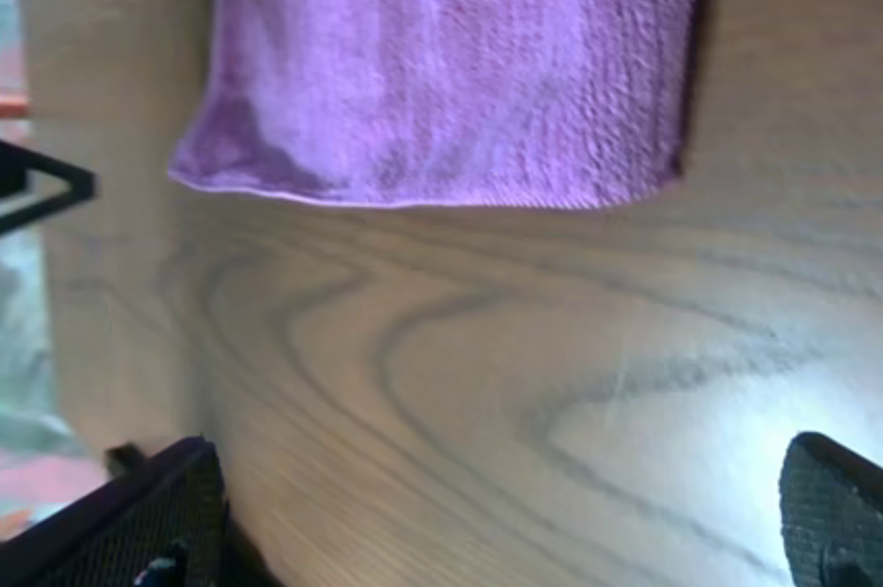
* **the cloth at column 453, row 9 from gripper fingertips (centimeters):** 18.2
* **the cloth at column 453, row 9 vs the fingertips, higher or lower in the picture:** higher
